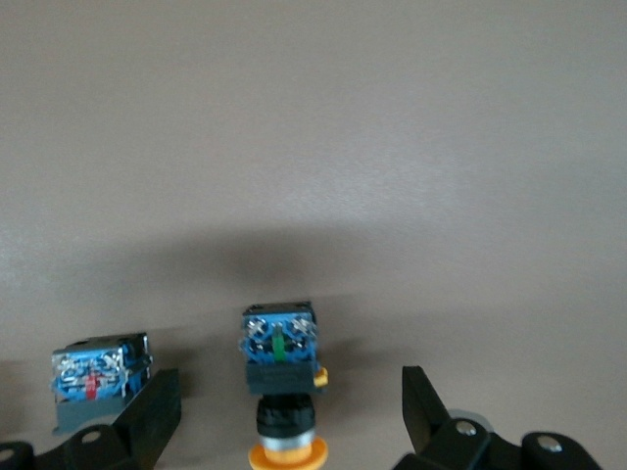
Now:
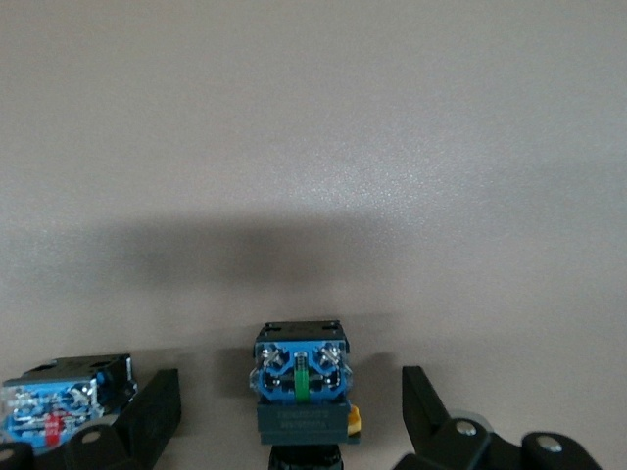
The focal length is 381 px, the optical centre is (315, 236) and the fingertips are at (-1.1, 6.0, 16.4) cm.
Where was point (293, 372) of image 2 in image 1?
[271, 338]
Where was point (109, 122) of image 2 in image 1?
[124, 150]
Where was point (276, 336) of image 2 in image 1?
[258, 312]
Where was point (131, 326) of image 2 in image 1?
[147, 309]
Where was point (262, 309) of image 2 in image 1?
[250, 293]
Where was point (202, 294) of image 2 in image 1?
[201, 284]
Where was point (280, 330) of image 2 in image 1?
[262, 308]
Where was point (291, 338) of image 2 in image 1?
[269, 312]
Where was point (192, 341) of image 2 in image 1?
[195, 319]
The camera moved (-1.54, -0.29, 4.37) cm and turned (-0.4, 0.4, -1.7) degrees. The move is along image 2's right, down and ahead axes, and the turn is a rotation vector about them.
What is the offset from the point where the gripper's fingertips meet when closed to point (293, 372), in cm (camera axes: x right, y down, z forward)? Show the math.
Match in image 1: (271, 338)
Lens distortion: small
Without the rotation = (271, 338) rotated by (0.4, -0.4, 1.7) degrees = (265, 334)
Disparity in y = 334 − 372 = -38 px
Pixels from centre = 334 − 236 = 98 px
Depth = (focal length × move down − pixels from centre × move ahead) ÷ disparity = (381 × (-0.29) − 98 × 4.37) ÷ (-38) = (-110.49 − 428.26) ÷ (-38) = -538.75 ÷ (-38) = 14.2 cm
Right of the camera = (x − centre x) × depth ÷ focal length = (293 − 315) × 14.2 ÷ 381 = -0.8 cm
Down from the camera = (y − centre y) × depth ÷ focal length = (372 − 236) × 14.2 ÷ 381 = 5.1 cm
From the fingertips = (right, down, depth) − fingertips = (-0.8, 5.1, 14.2) − (-1.1, 6.0, 16.4) = (0.3, -0.9, -2.2) cm
Would closing now pinch that exact spot? maybe
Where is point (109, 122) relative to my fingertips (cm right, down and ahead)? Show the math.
Match in image 1: (124, 150)
Lens distortion: small
Without the rotation = (124, 150) rotated by (0.4, -0.4, 1.7) degrees = (123, 141)
Disparity in y = 141 − 122 = 19 px
Pixels from centre = 141 − 236 = -95 px
Depth = (focal length × move down − pixels from centre × move ahead) ÷ disparity = (381 × (-0.29) − (-95) × 4.37) ÷ 19 = (-110.49 − (-415.15)) ÷ 19 = 304.66 ÷ 19 = 16.0 cm
Right of the camera = (x − centre x) × depth ÷ focal length = (109 − 315) × 16.0 ÷ 381 = -8.7 cm
Down from the camera = (y − centre y) × depth ÷ focal length = (122 − 236) × 16.0 ÷ 381 = -4.8 cm
From the fingertips = (right, down, depth) − fingertips = (-8.7, -4.8, 16.0) − (-1.1, 6.0, 16.4) = (-7.6, -10.8, -0.4) cm
Would closing now pinch that exact spot? no
